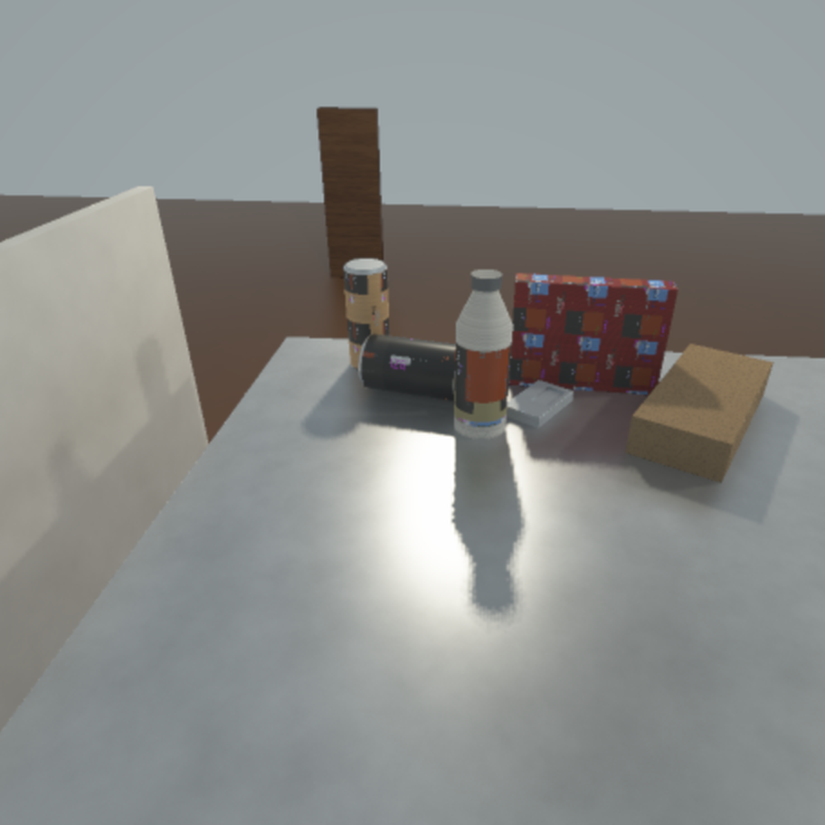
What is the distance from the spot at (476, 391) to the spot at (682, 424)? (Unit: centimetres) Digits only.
20.6

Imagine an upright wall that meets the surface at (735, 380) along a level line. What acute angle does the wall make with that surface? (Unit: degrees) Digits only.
90

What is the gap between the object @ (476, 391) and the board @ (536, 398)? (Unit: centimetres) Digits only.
0.7

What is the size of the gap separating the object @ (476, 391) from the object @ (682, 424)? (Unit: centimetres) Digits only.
12.9

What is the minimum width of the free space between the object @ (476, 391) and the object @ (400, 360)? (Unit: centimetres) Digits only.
1.2

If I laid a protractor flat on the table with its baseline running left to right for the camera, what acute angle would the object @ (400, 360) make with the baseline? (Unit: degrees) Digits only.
19

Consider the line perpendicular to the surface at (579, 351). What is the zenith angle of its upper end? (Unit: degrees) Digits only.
90

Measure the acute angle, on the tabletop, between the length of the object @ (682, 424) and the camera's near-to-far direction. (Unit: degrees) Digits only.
36

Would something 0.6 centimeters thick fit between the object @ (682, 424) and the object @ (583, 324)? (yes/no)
Yes

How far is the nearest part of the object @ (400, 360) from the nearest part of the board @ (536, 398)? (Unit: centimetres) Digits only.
5.2

